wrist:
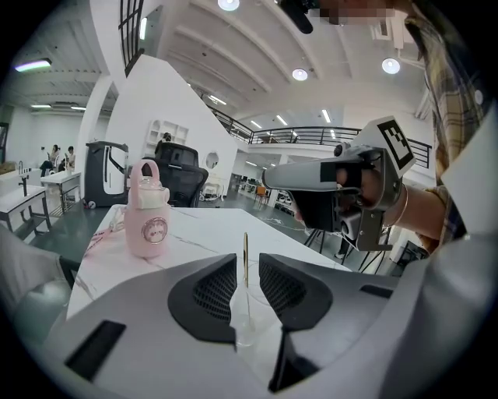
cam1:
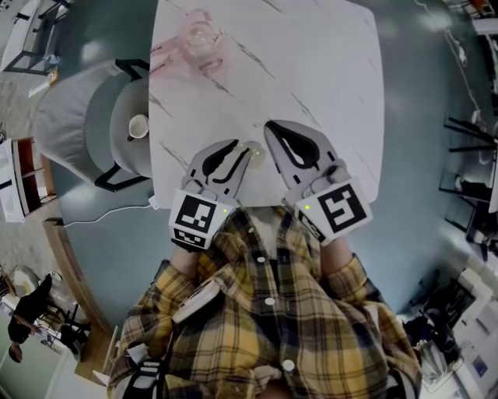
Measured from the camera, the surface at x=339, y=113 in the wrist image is 12 ft away.
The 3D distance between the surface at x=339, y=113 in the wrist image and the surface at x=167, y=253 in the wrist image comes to 21 ft.
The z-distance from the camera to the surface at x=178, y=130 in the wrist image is 8 ft.
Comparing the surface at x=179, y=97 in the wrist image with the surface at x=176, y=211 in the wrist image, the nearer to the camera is the surface at x=176, y=211 in the wrist image.
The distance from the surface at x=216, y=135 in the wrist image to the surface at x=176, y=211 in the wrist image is 12 ft.
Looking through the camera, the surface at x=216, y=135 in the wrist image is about 11 ft away.
